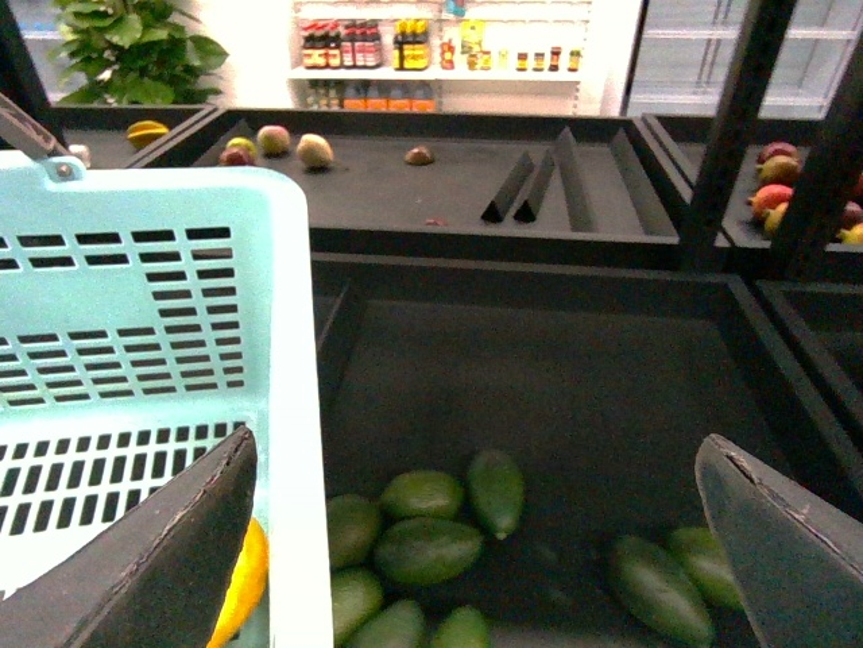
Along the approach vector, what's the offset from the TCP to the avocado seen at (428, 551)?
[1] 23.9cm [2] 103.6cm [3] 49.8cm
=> [1]
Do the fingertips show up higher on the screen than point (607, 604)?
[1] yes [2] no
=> [1]
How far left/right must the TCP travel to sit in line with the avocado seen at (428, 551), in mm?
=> Left 12mm.
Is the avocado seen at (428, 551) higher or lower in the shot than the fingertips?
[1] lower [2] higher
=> [1]
